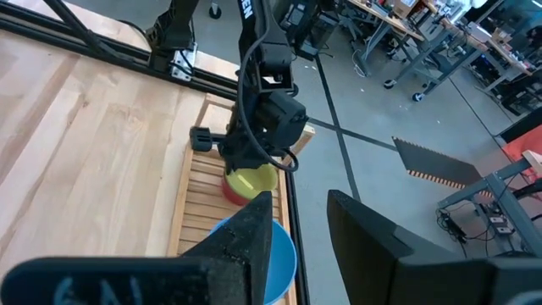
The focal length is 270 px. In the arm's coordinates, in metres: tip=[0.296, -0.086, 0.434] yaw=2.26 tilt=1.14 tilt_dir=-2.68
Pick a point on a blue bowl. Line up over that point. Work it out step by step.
Blue bowl: at (283, 257)
Going straight down, the gripper lands: below the image
Gap right in the image ≈ 0.164 m
Gap up in the image ≈ 0.115 m
Image right, in the arm's axes = (cos(yaw), sin(yaw)) = (cos(2.26), sin(2.26)) = (-0.636, 0.772)
Image up, in the arm's axes = (-sin(yaw), cos(yaw)) = (-0.772, -0.636)
Move = gap right × image right + gap up × image up = 0.164 × (-0.636, 0.772) + 0.115 × (-0.772, -0.636) = (-0.193, 0.053) m
Target = tip + move = (0.296, -0.086) + (-0.193, 0.053) = (0.103, -0.033) m
Length of the move = √((-0.193)² + 0.053²) = 0.200 m
Lined up to begin with (within 0.02 m)? 0.200 ≥ 0.02, so no
